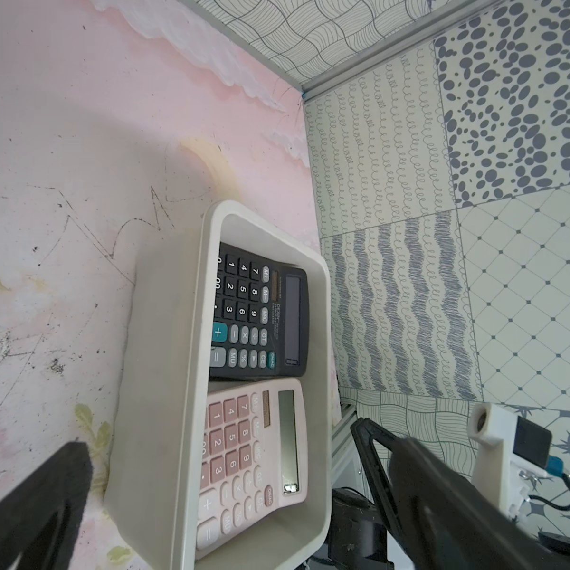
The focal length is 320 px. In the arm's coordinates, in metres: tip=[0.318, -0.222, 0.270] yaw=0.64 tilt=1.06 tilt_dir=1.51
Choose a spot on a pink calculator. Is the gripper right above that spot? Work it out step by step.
Pink calculator: pixel (250, 459)
Going straight down, the gripper lands at: (2, 404)
Error right in the picture: about 0.188 m
Error up in the picture: about -0.055 m
Picture right, in the arm's axes = (cos(yaw), sin(yaw)) = (cos(0.64), sin(0.64)) = (0.802, 0.597)
Picture up, in the arm's axes = (-sin(yaw), cos(yaw)) = (-0.597, 0.802)
Move = error right * picture right + error up * picture up = 0.188 * (0.802, 0.597) + (-0.055) * (-0.597, 0.802) = (0.184, 0.068) m
New position = tip + move = (0.318, -0.222) + (0.184, 0.068) = (0.502, -0.154) m
Distance to move = sqrt(0.184^2 + 0.068^2) = 0.196 m
Lined up (within 0.02 m)? 0.196 >= 0.02, so no
